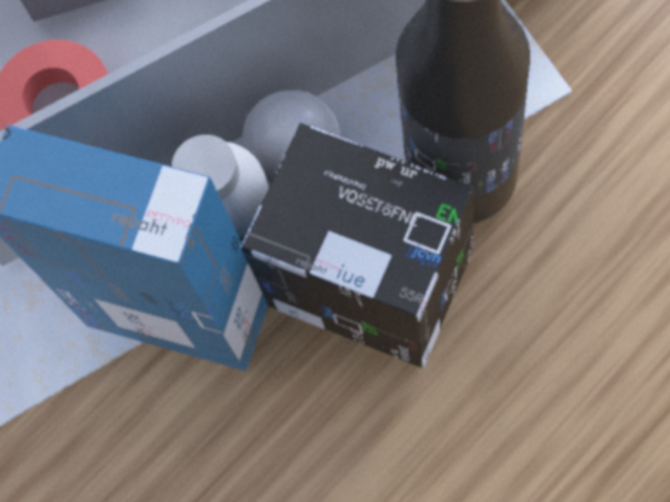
The straight-line distance between the bottle at (464, 66) and the box at (362, 243) is 10.0 centimetres.
The photo places the bottle at (464, 66) at a depth of 56.4 centimetres.
Along the camera's viewing axis, point (556, 276) is 70.8 centimetres out.
The scene depth at the box at (362, 243) is 61.6 centimetres.
The depth of point (431, 228) is 61.6 centimetres.
Seen from the camera, point (396, 216) lies at a depth of 61.9 centimetres.
